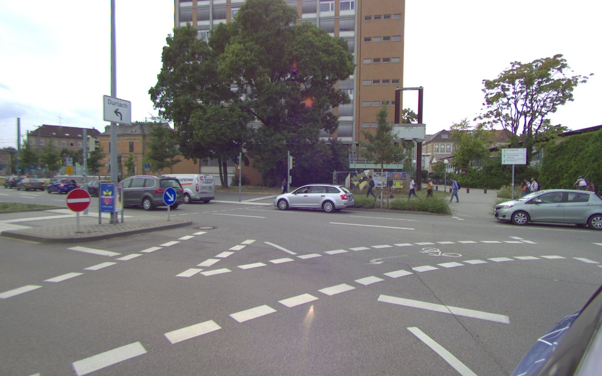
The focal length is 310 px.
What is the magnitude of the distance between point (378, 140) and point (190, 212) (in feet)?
34.4

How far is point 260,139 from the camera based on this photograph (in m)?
29.1

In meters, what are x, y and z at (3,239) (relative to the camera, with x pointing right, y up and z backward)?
(-7.28, -1.21, -7.56)

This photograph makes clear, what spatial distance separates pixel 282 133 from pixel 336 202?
14.7m

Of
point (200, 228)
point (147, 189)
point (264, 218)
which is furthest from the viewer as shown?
point (147, 189)

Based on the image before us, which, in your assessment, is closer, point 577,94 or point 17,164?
point 577,94

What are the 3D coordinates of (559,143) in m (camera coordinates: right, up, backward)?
(27.72, 4.62, -33.82)

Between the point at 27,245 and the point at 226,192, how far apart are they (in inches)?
907

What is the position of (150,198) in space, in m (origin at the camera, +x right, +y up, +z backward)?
(-7.51, -0.49, -15.49)

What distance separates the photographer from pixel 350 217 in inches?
549

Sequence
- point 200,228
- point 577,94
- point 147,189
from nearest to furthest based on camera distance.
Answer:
point 200,228 → point 147,189 → point 577,94

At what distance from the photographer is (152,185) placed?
1554cm

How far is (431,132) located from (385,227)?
25.7 m

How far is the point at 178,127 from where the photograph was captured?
32075 millimetres

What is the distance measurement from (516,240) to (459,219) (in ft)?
17.3

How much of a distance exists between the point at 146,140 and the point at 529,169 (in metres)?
46.5

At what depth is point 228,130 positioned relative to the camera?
2751 centimetres

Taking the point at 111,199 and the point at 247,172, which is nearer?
the point at 111,199

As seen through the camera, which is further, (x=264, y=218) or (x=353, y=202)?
(x=353, y=202)

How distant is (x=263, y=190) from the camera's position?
30.5m

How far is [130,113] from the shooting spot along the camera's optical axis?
1011 cm

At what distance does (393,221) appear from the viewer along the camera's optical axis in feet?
40.9

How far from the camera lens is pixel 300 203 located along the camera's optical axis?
55.8ft
